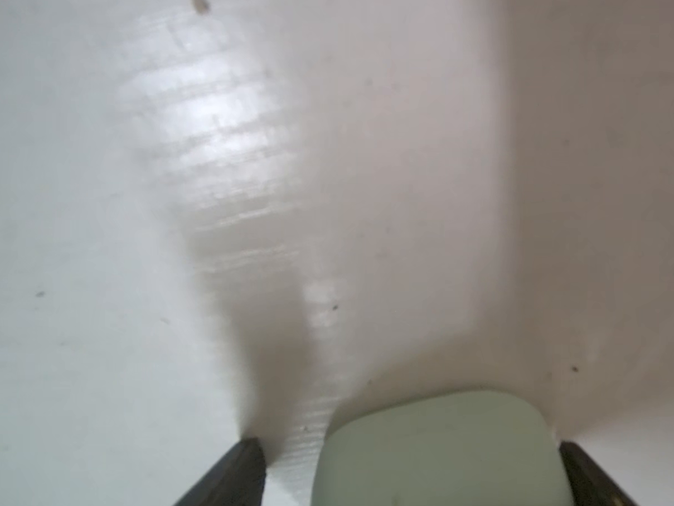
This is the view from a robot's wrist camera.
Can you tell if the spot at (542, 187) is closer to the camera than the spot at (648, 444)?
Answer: yes
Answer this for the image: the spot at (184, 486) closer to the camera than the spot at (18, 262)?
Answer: no
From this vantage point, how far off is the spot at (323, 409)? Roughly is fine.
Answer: Maybe 4 in.
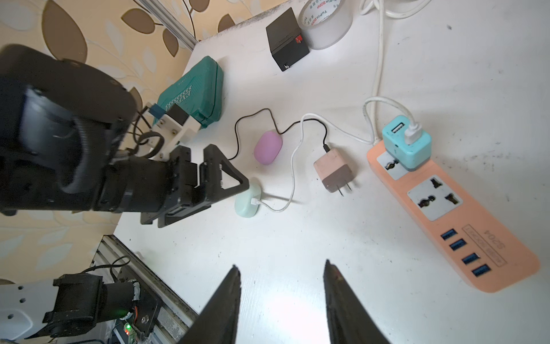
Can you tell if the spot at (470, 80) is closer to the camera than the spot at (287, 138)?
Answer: yes
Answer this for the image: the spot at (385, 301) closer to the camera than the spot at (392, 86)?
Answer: yes
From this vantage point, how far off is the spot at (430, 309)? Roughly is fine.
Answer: Maybe 8 in.
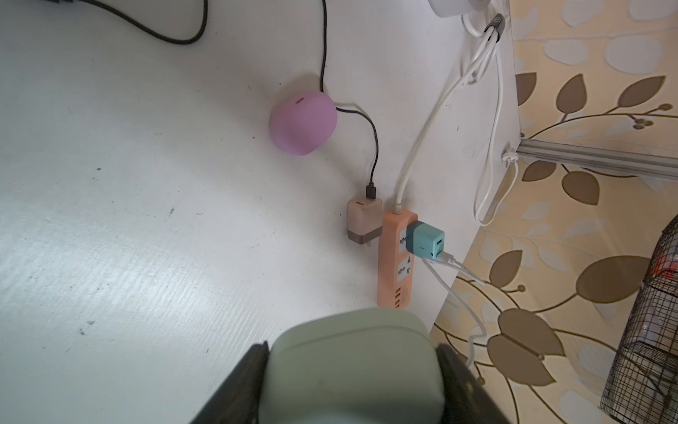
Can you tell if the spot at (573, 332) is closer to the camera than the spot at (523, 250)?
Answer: yes
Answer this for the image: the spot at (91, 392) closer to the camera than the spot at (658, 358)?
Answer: yes
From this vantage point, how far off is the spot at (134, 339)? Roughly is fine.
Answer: Maybe 8 in.
